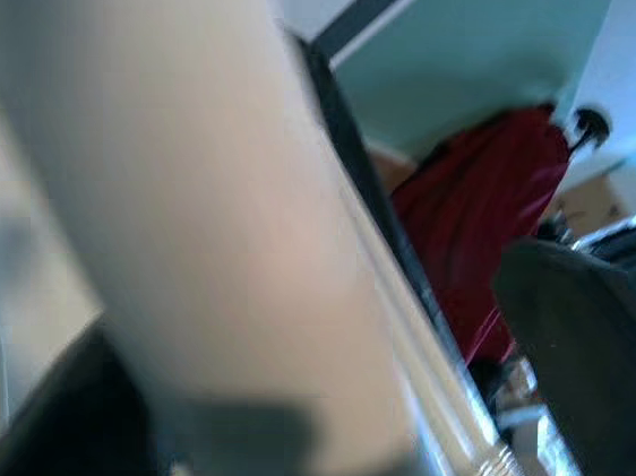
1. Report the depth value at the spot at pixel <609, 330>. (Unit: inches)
about 2.6in
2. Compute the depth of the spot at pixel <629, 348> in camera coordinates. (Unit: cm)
about 6.2cm
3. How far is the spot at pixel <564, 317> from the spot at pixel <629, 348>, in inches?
about 0.5in
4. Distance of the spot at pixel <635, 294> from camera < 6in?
yes
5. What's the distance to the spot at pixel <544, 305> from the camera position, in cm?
about 8.1cm
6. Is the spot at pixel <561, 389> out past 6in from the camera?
no
